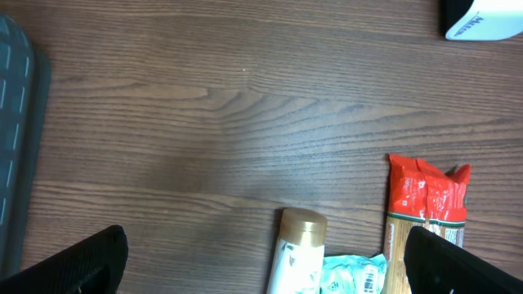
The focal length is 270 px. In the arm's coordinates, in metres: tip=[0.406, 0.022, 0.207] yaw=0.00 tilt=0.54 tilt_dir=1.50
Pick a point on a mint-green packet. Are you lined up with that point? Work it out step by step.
Mint-green packet: pixel (353, 273)
Where the gripper would land: (253, 192)
Gap right in the image ≈ 0.108 m
Gap up in the image ≈ -0.084 m
Image right, in the arm's axes = (cos(yaw), sin(yaw)) = (cos(0.00), sin(0.00)) = (1.000, 0.000)
Image up, in the arm's axes = (-sin(yaw), cos(yaw)) = (0.000, 1.000)
Move = gap right * image right + gap up * image up = 0.108 * (1.000, 0.000) + (-0.084) * (0.000, 1.000) = (0.108, -0.084) m
New position = tip + move = (0.406, 0.022) + (0.108, -0.084) = (0.514, -0.062) m
Distance to move = sqrt(0.108^2 + (-0.084)^2) = 0.137 m
Lined up (within 0.02 m)? 0.137 >= 0.02, so no
